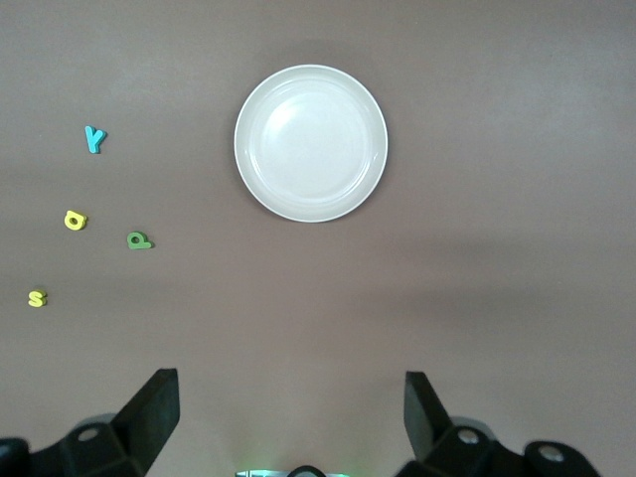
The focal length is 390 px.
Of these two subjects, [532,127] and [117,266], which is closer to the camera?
[532,127]

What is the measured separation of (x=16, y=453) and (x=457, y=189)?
0.525m

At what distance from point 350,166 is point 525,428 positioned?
51.6 cm

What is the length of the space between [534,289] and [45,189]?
71.7 centimetres

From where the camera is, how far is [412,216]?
0.541 meters

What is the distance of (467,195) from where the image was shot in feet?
1.754

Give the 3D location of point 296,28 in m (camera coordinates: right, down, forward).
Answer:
(-0.030, -0.268, 0.484)

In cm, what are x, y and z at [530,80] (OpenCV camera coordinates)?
(27.5, -20.9, 49.9)

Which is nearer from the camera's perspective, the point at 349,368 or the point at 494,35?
the point at 494,35

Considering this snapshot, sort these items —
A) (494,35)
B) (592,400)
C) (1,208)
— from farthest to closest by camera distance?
(592,400) → (1,208) → (494,35)

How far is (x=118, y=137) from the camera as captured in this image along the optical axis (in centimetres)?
51.4

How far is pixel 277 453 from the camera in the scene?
2.093 ft

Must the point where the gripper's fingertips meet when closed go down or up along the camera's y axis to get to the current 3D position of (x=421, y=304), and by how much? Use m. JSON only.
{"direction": "down", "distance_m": 0.036}

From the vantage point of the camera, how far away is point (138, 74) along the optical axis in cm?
49.5

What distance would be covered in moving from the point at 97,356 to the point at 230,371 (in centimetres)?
20.7

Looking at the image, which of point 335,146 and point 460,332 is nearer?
point 335,146

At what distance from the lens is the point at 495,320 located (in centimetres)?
57.9

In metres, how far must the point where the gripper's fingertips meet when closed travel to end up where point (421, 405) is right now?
0.061

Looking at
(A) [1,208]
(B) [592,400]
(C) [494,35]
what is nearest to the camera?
(C) [494,35]

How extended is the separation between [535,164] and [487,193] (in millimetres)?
74

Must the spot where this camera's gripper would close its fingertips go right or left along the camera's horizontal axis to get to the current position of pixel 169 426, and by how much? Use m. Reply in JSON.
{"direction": "left", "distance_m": 0.045}

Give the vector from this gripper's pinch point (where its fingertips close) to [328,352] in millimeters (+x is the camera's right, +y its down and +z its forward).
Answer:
(23, 113, 428)

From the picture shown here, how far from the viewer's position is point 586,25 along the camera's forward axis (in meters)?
0.485

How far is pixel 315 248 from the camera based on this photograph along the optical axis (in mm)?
553

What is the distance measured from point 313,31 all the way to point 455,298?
41.8cm

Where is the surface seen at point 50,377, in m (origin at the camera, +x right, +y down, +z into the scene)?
(-0.428, 0.217, 0.602)

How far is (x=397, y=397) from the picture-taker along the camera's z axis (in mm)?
611
